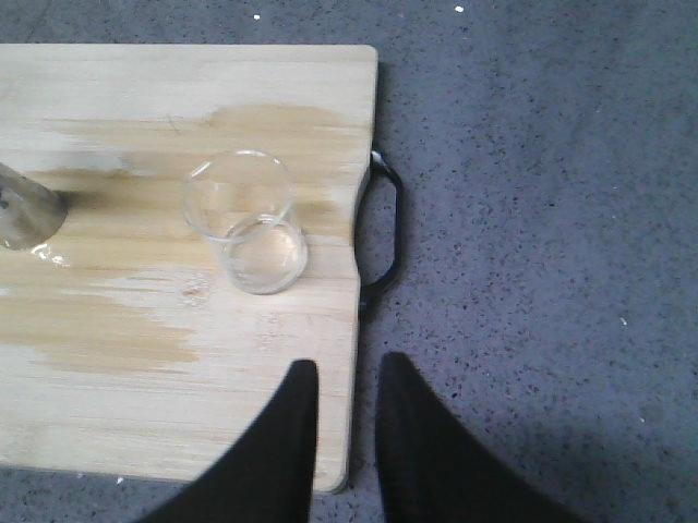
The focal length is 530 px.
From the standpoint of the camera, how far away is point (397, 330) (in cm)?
27.7

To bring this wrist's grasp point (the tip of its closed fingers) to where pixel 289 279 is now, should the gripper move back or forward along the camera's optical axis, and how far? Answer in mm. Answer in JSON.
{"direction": "forward", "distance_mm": 155}

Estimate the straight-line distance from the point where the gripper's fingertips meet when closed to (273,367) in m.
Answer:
0.143

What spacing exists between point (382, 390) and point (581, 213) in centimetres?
24.2

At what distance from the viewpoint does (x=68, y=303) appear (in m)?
0.278

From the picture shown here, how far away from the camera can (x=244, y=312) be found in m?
0.269

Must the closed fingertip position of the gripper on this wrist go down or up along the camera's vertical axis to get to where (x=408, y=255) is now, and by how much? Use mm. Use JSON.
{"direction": "up", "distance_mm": 29}

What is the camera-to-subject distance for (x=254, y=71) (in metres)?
0.358

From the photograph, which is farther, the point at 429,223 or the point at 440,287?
the point at 429,223

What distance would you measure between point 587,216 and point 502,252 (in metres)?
0.055

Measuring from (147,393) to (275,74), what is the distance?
216 millimetres

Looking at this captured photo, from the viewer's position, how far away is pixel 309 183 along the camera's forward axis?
12.12 inches

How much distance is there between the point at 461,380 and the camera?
262mm

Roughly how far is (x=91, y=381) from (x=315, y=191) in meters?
0.149

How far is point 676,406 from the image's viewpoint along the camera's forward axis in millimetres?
250

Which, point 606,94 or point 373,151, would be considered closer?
point 373,151

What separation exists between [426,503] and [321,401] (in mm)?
185

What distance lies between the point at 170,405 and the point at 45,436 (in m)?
0.057

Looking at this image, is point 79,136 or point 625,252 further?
point 79,136

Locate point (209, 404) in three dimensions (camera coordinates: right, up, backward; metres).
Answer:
(-0.066, -0.071, -0.246)

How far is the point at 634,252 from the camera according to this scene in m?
0.292

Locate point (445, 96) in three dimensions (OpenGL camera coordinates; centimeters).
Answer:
(6.2, 10.4, -36.0)

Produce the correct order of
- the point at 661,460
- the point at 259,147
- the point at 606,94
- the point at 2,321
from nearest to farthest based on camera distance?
the point at 661,460 → the point at 2,321 → the point at 259,147 → the point at 606,94

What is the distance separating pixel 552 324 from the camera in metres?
0.275

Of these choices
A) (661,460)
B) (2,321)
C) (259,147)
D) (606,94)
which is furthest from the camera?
(606,94)

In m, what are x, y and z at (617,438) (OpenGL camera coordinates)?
(0.120, -0.086, -0.245)

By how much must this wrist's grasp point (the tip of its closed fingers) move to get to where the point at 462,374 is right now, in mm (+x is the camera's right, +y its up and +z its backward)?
(53, -29, -146)
